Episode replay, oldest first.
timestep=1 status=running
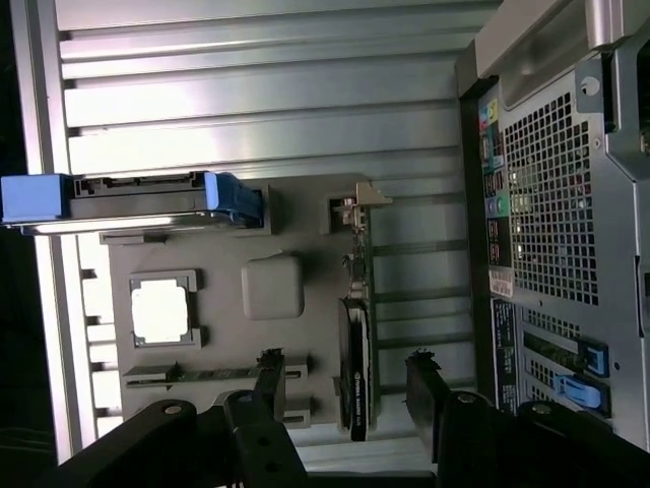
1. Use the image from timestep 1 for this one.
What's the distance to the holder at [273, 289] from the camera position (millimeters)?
About 191 mm.
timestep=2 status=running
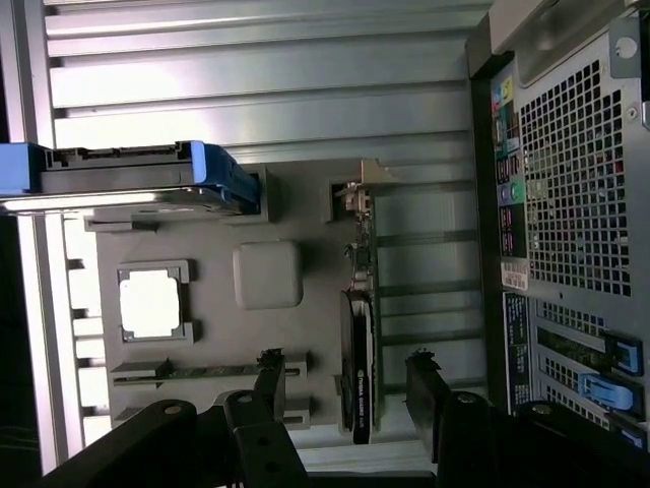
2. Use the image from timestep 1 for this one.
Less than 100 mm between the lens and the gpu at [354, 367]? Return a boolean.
False
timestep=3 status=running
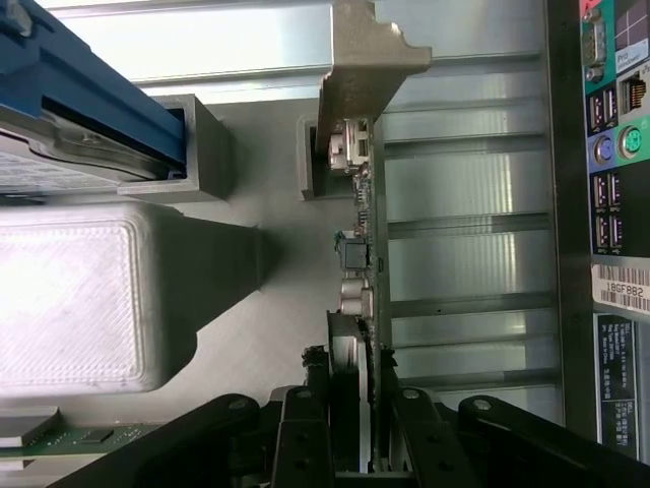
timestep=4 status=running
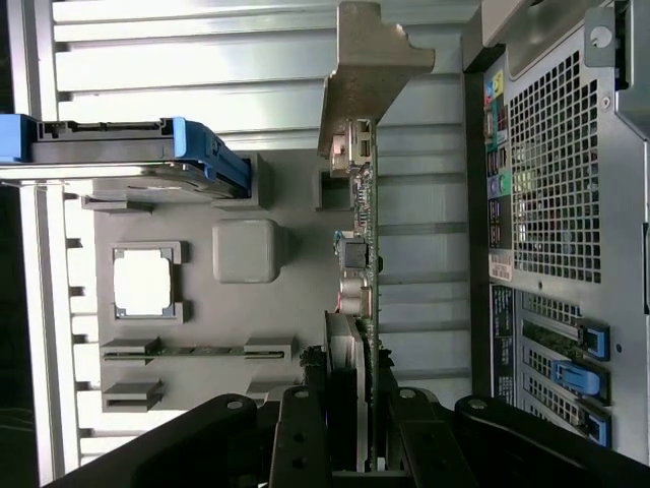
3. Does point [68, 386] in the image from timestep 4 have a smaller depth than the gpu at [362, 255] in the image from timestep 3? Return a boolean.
False
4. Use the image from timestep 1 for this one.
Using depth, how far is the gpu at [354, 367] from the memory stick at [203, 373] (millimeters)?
About 137 mm.
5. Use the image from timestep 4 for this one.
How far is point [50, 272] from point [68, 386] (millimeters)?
About 96 mm.
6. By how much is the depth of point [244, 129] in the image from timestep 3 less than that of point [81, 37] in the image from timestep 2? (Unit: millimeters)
119 mm.
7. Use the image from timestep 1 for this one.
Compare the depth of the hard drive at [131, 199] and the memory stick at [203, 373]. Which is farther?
The memory stick.
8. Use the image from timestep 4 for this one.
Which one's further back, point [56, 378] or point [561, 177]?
Point [56, 378].
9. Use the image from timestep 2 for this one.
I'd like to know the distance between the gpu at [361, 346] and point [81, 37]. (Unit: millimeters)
About 320 mm.
